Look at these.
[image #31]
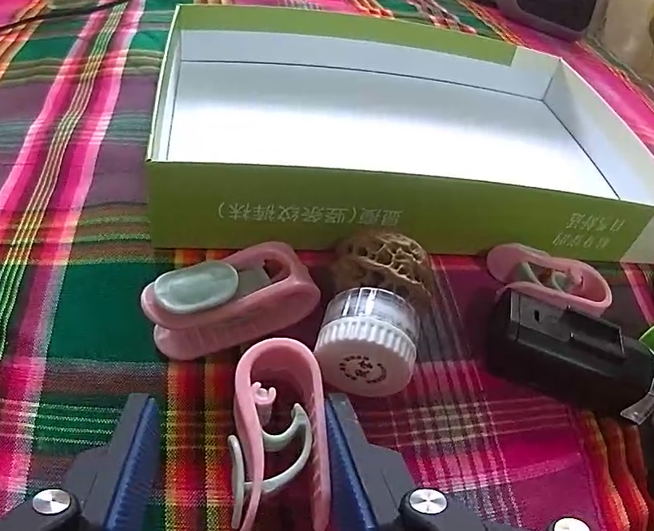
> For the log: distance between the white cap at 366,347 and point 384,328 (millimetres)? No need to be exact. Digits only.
7
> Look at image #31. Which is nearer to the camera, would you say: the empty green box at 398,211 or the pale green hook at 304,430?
pale green hook
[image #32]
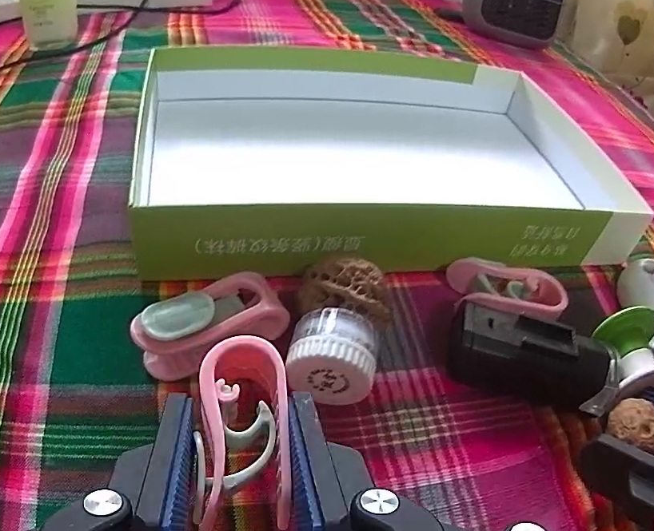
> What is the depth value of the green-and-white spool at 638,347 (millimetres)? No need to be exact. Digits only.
165
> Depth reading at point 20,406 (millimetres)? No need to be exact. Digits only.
130
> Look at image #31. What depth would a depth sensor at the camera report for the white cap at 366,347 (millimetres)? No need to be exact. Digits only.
121
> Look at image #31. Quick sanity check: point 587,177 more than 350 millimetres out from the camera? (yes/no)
no
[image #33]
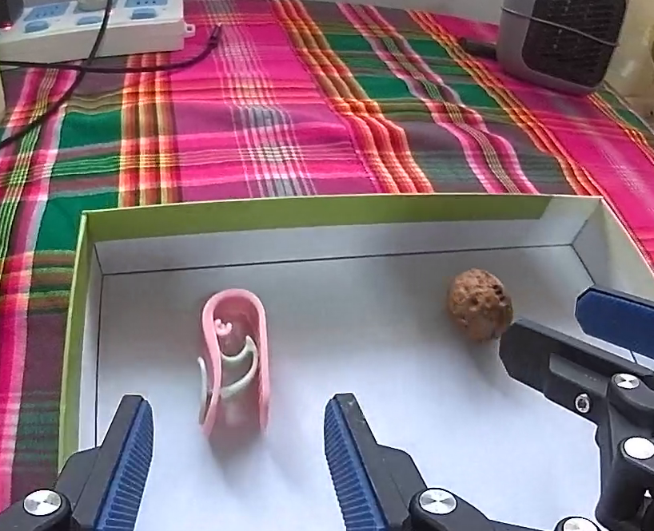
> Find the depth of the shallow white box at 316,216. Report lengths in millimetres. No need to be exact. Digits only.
188
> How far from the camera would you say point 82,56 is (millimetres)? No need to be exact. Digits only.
299
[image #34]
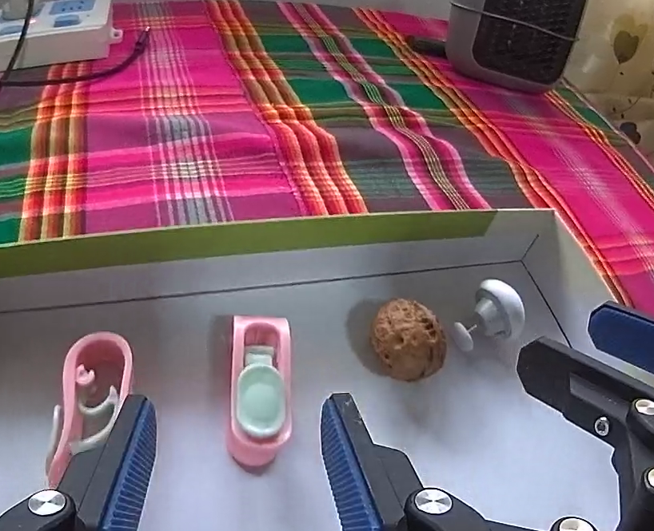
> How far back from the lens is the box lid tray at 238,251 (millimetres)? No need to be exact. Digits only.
169
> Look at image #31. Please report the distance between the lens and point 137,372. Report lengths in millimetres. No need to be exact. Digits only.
129
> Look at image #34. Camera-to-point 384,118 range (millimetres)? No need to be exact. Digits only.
299
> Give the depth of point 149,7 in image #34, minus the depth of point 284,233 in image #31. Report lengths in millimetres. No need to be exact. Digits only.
211
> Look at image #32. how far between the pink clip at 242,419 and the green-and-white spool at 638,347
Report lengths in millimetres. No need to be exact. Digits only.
152
